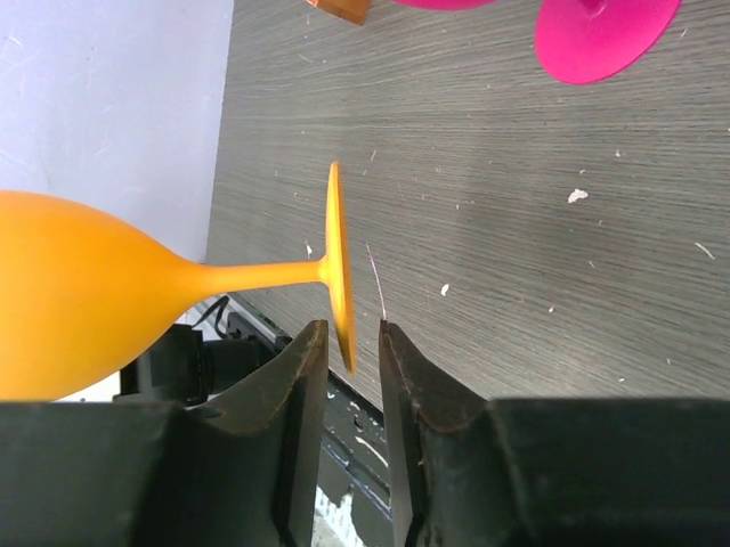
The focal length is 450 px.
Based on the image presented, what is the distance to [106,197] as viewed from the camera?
67.5cm

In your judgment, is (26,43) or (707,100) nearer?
(707,100)

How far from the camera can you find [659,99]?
0.677 ft

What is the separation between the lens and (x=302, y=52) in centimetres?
48.1

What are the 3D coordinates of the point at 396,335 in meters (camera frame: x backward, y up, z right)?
(-0.127, -0.016, 0.011)

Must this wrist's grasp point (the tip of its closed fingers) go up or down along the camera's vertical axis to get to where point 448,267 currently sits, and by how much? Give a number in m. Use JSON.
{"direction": "up", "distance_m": 0.026}

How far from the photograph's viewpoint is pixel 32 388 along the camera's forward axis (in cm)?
14.3

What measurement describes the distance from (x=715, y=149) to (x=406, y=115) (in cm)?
20.8

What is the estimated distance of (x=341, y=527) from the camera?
15.75 inches

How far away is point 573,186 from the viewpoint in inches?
9.40

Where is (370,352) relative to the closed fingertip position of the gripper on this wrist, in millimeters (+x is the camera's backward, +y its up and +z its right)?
(-228, -44, 12)

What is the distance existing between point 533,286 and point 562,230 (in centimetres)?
3.5

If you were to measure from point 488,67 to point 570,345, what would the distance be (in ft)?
0.590

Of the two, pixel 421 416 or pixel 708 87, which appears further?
pixel 708 87

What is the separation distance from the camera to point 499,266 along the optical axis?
27.6 centimetres

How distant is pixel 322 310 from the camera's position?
1.442 feet

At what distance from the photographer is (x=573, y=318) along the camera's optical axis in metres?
0.238

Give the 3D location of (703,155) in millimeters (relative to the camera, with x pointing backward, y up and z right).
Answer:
(-193, 54, 150)

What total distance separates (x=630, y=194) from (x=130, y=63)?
686 millimetres

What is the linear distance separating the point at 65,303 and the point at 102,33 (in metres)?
0.649

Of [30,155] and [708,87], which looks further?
[30,155]

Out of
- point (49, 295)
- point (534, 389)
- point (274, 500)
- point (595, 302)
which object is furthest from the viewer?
point (534, 389)

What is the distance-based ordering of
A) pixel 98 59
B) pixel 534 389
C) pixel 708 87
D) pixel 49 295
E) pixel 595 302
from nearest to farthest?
1. pixel 49 295
2. pixel 708 87
3. pixel 595 302
4. pixel 534 389
5. pixel 98 59

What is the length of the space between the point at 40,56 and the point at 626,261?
28.46 inches

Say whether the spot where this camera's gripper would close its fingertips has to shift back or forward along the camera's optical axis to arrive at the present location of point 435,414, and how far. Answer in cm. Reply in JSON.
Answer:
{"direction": "back", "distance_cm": 7.6}

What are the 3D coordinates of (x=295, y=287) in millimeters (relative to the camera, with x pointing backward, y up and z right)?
(-483, -10, -68)

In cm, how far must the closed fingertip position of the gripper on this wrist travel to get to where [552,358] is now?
14.9
